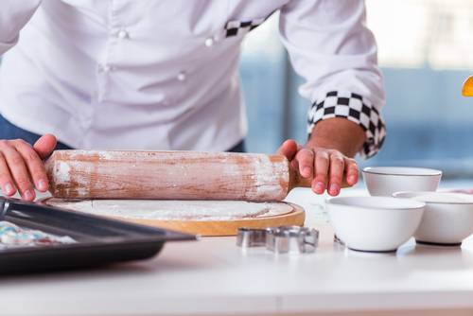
Depth to the flattened dough at (176, 208), please. Measure in m.
Answer: The camera is 1.41 m from the flattened dough at (176, 208).
Give the 3D distance separating the rolling pin at (170, 175) and the flattened dough at (176, 208). Measure in m.
Answer: They're about 0.07 m apart.
depth check: the rolling pin at (170, 175) beyond the small white bowl at (374, 221)?
Answer: yes
Between the small white bowl at (374, 221) and the spot at pixel (215, 98), what's the distance? Measure in m.
Answer: Somewhere around 0.89 m.
Say the depth of the checkered sleeve cuff at (353, 114). Measure in m.
Answer: Roughly 1.84 m.
Is the spot at pixel (215, 98) less than 0.96 m out from the lens?
Answer: no
